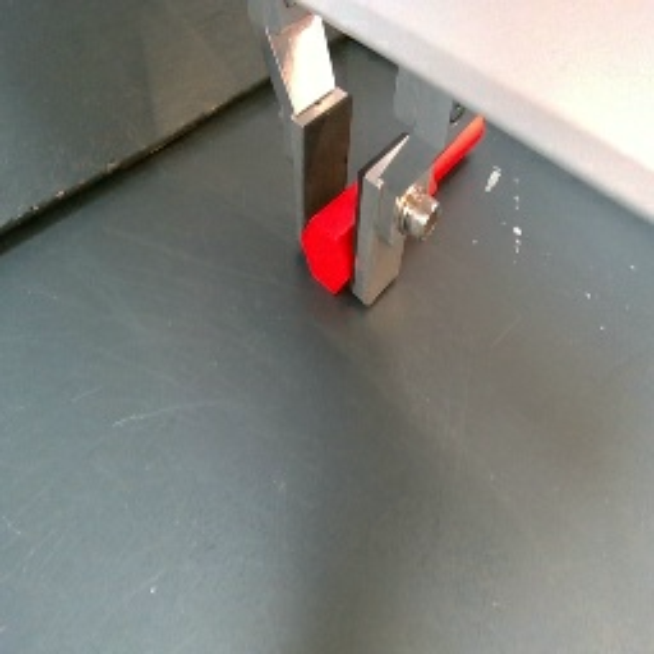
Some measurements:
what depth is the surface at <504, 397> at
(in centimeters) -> 12.6 centimeters
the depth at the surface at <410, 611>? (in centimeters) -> 9.6 centimeters
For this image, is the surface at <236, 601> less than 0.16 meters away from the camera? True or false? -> true
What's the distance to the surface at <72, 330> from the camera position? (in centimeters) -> 13.5 centimeters
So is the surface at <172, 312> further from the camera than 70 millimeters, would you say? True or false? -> true
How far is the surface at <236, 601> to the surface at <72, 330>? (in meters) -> 0.090 meters
